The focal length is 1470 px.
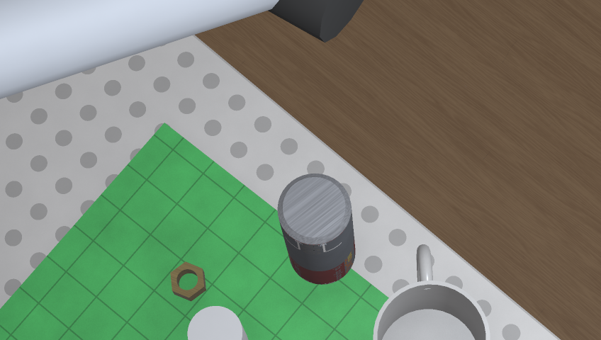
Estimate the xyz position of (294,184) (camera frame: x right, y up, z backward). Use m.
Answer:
(-0.004, -0.010, -1.055)

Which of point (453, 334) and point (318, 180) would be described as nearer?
point (318, 180)

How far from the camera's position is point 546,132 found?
6.610 ft

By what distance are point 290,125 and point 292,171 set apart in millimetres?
41

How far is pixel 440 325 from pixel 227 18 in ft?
1.128

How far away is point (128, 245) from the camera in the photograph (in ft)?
3.898

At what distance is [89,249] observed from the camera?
3.901 feet

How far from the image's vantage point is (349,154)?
2.022 meters

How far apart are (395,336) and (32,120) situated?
0.352 metres

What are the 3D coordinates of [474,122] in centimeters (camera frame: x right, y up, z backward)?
(24.0, 6.5, -202.5)

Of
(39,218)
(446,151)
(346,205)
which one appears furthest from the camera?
(446,151)

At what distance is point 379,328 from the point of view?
108.6 cm

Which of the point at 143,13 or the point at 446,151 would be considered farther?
the point at 446,151

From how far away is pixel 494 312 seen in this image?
1157 millimetres

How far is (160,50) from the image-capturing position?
124.1 centimetres

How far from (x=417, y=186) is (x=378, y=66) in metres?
0.183

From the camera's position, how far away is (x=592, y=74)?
203.6 cm
